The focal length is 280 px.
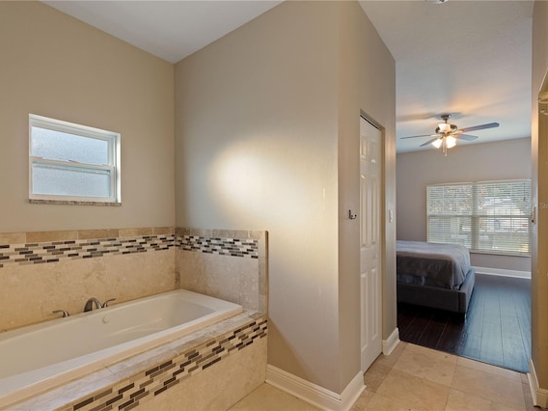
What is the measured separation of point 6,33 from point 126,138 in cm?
103

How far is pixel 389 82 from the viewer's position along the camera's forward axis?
2.75m

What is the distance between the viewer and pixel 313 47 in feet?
6.44

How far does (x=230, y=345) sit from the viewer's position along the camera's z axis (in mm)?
1898

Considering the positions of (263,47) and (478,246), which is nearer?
(263,47)

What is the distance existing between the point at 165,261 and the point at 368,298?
6.44 feet

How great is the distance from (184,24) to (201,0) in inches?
13.4

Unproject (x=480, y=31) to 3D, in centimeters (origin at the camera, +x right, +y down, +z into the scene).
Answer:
(175, -147, 245)

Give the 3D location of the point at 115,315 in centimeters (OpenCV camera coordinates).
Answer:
(-132, 92, 230)

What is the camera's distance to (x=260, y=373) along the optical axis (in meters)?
2.12

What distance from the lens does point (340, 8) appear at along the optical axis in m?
1.87

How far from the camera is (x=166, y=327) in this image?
2576mm

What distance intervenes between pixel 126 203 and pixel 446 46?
10.8 ft

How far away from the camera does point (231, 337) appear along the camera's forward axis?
1.91 meters

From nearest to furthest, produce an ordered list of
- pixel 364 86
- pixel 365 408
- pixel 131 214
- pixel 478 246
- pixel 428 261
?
1. pixel 365 408
2. pixel 364 86
3. pixel 131 214
4. pixel 428 261
5. pixel 478 246

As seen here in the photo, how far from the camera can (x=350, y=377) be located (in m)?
1.97

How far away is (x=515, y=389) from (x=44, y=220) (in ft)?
12.1

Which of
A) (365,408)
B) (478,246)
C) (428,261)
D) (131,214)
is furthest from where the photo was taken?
(478,246)

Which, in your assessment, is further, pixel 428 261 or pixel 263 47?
pixel 428 261

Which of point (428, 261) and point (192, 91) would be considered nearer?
point (192, 91)

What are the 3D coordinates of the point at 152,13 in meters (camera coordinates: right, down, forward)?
(-0.97, -1.53, 2.22)

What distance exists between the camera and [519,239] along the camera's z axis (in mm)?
5596

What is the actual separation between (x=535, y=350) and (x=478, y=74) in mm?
2751
